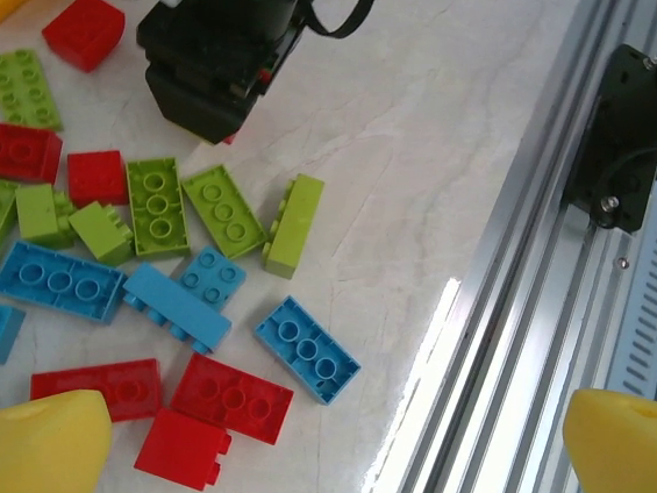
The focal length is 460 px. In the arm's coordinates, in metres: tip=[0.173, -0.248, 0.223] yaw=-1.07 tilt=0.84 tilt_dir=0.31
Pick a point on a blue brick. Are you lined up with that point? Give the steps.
Blue brick: pixel (306, 348)
Where the gripper would land if lowered straight down: (268, 415)
Error right in the picture ~ 0.022 m
Error up in the picture ~ 0.040 m
Picture right, in the arm's axes = (cos(yaw), sin(yaw)) = (cos(-1.07), sin(-1.07)) = (0.480, -0.877)
Picture up, in the arm's axes = (-sin(yaw), cos(yaw)) = (0.877, 0.480)
Move = error right * picture right + error up * picture up = 0.022 * (0.480, -0.877) + 0.040 * (0.877, 0.480) = (0.046, 0.000) m
Target = tip + move = (0.173, -0.248) + (0.046, 0.000) = (0.219, -0.248) m
Distance to move = sqrt(0.046**2 + 0.000**2) = 0.046 m
Lined up (within 0.02 m)? 0.046 >= 0.02, so no
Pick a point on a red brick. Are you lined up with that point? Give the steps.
Red brick: pixel (233, 395)
Where the gripper would land if lowered straight down: (268, 415)
Error right in the picture ~ -0.020 m
Error up in the picture ~ 0.011 m
Picture right, in the arm's axes = (cos(yaw), sin(yaw)) = (cos(-1.07), sin(-1.07)) = (0.480, -0.877)
Picture up, in the arm's axes = (-sin(yaw), cos(yaw)) = (0.877, 0.480)
Move = error right * picture right + error up * picture up = -0.020 * (0.480, -0.877) + 0.011 * (0.877, 0.480) = (0.000, 0.023) m
Target = tip + move = (0.173, -0.248) + (0.000, 0.023) = (0.173, -0.225) m
Distance to move = sqrt(0.000**2 + 0.023**2) = 0.023 m
Lined up (within 0.02 m)? 0.023 >= 0.02, so no
